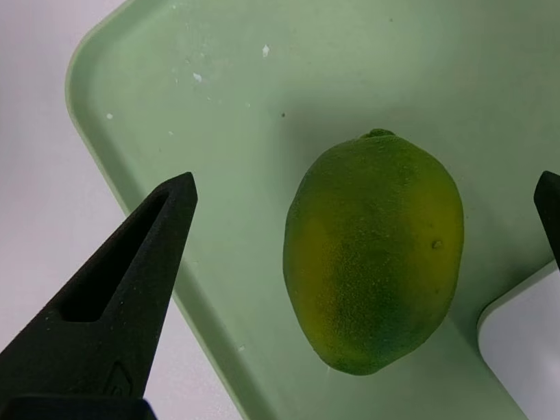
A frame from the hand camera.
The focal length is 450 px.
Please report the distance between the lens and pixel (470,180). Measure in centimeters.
18.3 cm
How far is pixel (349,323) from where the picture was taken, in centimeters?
13.8 cm
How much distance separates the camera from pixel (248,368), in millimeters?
210 mm
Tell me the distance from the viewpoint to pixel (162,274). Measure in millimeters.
98 mm
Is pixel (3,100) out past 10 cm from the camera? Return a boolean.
true
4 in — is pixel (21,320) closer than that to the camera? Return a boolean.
false
